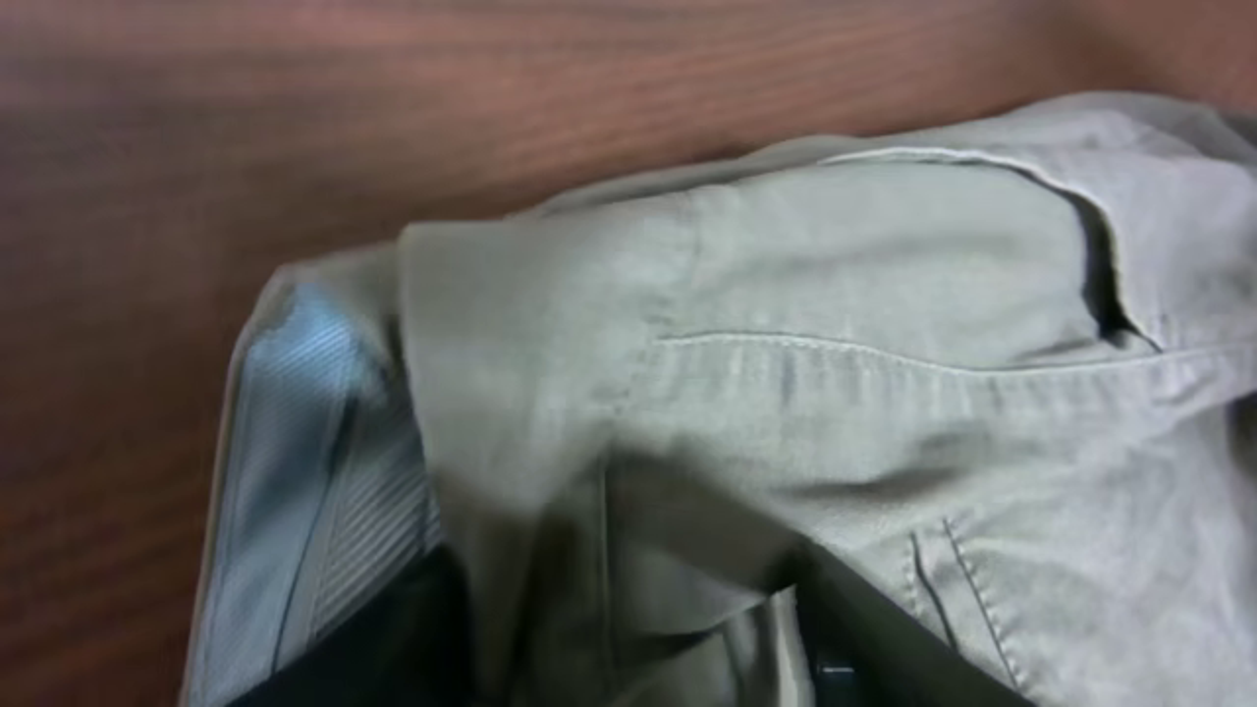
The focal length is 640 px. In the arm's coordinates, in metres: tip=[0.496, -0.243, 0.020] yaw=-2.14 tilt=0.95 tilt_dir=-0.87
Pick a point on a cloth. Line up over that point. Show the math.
Cloth: at (892, 342)
Going straight down, the gripper lands at: (584, 590)
Gap right in the image ≈ 0.077 m
Gap up in the image ≈ 0.061 m
Image right, in the arm's axes = (cos(yaw), sin(yaw)) = (cos(-2.14), sin(-2.14)) = (-0.539, -0.842)
Image up, in the arm's axes = (-sin(yaw), cos(yaw)) = (0.842, -0.539)
Move = gap right × image right + gap up × image up = 0.077 × (-0.539, -0.842) + 0.061 × (0.842, -0.539) = (0.010, -0.098) m
New position = tip + move = (0.496, -0.243) + (0.010, -0.098) = (0.506, -0.341) m
Length of the move = √(0.010² + (-0.098)²) = 0.099 m
Lined up to begin with (within 0.02 m)? 0.099 ≥ 0.02, so no
